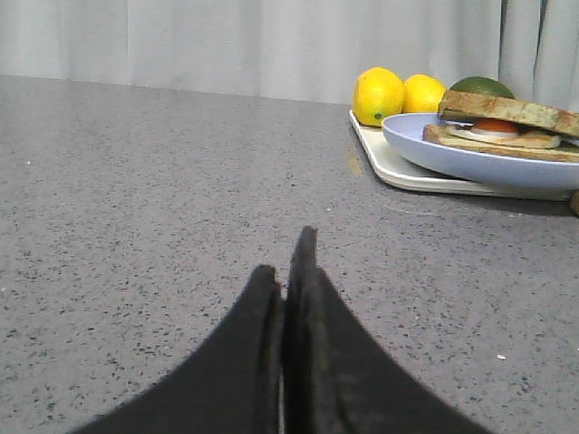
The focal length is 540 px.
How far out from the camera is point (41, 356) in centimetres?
24.6

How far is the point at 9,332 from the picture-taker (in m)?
0.259

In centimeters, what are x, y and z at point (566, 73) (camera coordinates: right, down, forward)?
(39.3, -20.4, 76.5)

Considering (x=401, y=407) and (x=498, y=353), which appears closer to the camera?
(x=401, y=407)

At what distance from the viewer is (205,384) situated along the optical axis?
74 mm

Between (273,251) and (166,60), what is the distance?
0.497 metres

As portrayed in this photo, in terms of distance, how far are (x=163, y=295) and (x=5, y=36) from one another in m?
0.619

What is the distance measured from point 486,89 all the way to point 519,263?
344 millimetres

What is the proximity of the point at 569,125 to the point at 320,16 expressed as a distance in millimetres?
373

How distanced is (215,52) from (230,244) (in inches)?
18.51

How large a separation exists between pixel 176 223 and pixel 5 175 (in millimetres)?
159

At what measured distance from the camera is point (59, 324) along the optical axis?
267 mm

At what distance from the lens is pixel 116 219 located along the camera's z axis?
1.234 feet

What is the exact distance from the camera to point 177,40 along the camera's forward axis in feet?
2.431

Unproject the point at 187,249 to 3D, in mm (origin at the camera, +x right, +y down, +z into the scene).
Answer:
(-64, 20, 345)

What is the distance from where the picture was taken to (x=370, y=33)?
73.8cm

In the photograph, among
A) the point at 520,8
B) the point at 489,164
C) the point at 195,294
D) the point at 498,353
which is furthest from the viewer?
the point at 520,8

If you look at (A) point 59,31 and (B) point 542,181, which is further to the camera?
(A) point 59,31

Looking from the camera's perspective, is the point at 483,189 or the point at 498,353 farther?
the point at 483,189

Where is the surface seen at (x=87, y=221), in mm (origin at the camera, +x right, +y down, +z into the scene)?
(-136, 3, 369)

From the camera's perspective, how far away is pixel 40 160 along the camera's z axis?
0.468 meters

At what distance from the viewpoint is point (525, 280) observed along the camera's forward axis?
341 mm

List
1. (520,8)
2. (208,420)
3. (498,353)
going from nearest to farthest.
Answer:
(208,420) < (498,353) < (520,8)
